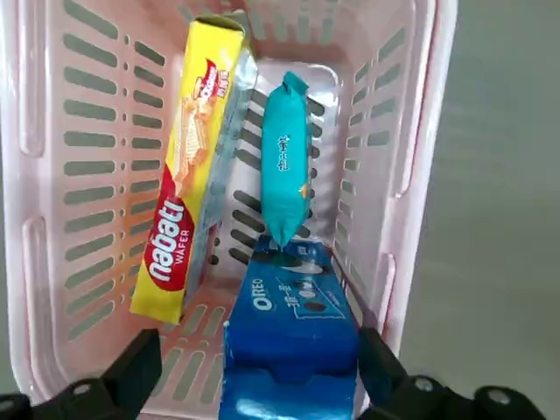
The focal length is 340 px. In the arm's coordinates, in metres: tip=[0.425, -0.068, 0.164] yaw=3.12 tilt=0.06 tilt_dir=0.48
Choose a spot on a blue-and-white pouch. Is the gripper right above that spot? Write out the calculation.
Blue-and-white pouch: pixel (293, 327)
Spot straight below the gripper: (262, 330)
Gap right in the image ≈ 0.014 m
Gap up in the image ≈ 0.005 m
Image right, in the arm's axes = (cos(yaw), sin(yaw)) = (cos(3.12), sin(3.12)) = (-1.000, 0.022)
Image up, in the arm's axes = (-sin(yaw), cos(yaw)) = (-0.022, -1.000)
Move = gap right × image right + gap up × image up = 0.014 × (-1.000, 0.022) + 0.005 × (-0.022, -1.000) = (-0.014, -0.005) m
New position = tip + move = (0.425, -0.068) + (-0.014, -0.005) = (0.411, -0.073) m
Length of the move = √((-0.014)² + (-0.005)²) = 0.015 m
Lined up (within 0.02 m)? 0.015 < 0.02, so yes
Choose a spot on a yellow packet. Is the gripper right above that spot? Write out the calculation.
Yellow packet: pixel (193, 205)
Spot straight below the gripper: (262, 330)
Gap right in the image ≈ -0.051 m
Gap up in the image ≈ 0.049 m
Image right, in the arm's axes = (cos(yaw), sin(yaw)) = (cos(3.12), sin(3.12)) = (-1.000, 0.022)
Image up, in the arm's axes = (-sin(yaw), cos(yaw)) = (-0.022, -1.000)
Move = gap right × image right + gap up × image up = -0.051 × (-1.000, 0.022) + 0.049 × (-0.022, -1.000) = (0.050, -0.050) m
New position = tip + move = (0.425, -0.068) + (0.050, -0.050) = (0.475, -0.118) m
Length of the move = √(0.050² + (-0.050)²) = 0.071 m
Lined up (within 0.02 m)? 0.071 ≥ 0.02, so no
